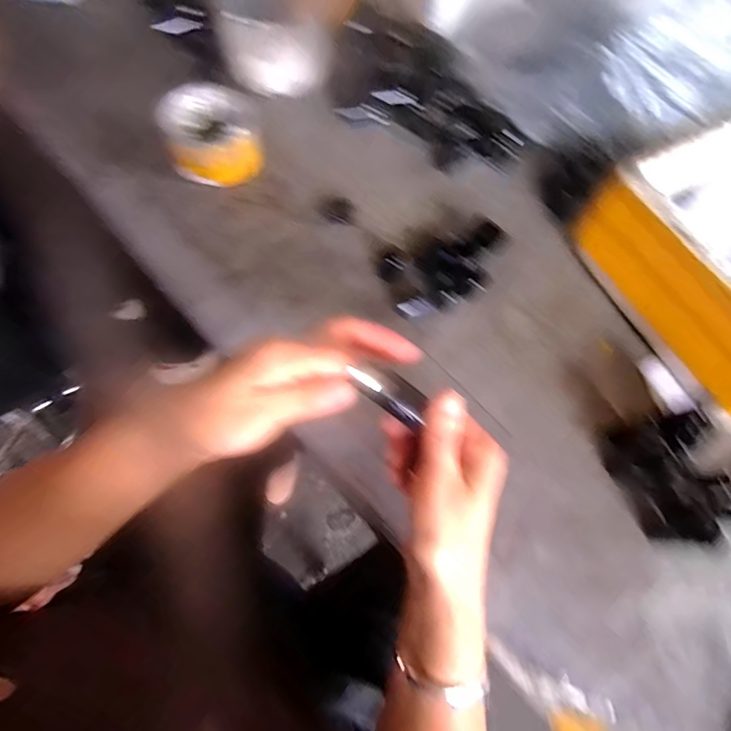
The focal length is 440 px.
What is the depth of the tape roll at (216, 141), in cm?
44.9
